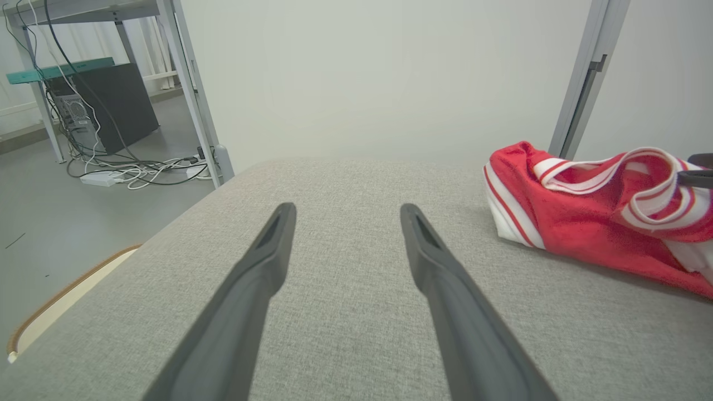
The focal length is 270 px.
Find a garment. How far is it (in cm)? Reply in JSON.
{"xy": [605, 212], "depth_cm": 21.4}
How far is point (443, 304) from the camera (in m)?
0.070
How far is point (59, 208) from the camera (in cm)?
114.6
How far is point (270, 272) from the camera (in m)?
0.078
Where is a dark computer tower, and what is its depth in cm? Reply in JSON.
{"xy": [115, 81], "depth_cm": 147.6}
